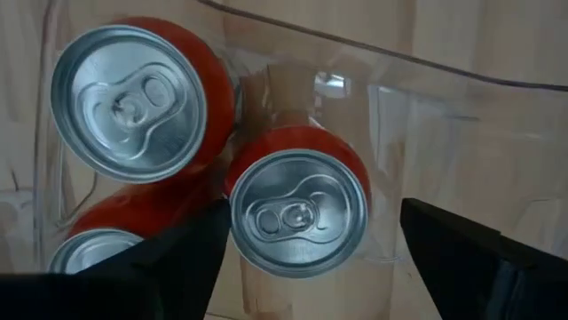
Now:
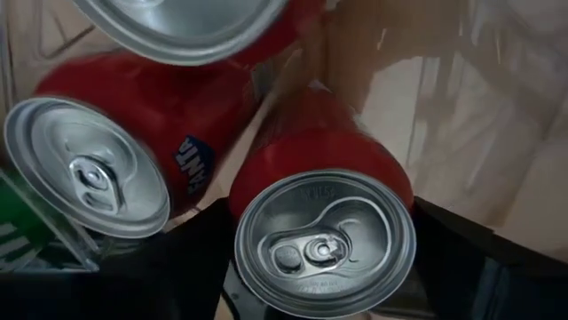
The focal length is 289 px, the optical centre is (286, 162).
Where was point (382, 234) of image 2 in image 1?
moved
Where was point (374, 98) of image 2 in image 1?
hidden
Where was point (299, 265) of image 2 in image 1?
moved
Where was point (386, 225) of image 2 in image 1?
moved
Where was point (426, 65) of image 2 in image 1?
hidden
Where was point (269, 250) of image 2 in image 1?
moved
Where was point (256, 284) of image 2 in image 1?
moved
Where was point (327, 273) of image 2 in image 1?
moved
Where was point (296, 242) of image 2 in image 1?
moved
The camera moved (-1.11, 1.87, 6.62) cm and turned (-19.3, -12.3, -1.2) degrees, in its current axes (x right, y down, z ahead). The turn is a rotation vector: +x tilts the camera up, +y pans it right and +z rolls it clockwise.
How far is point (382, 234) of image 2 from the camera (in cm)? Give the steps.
Match in image 1: it moved, so can't triangulate
Estimated depth ≈ 8.2 cm
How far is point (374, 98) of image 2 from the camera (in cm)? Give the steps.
Match in image 1: hidden, so can't triangulate
Estimated depth ≈ 18.9 cm
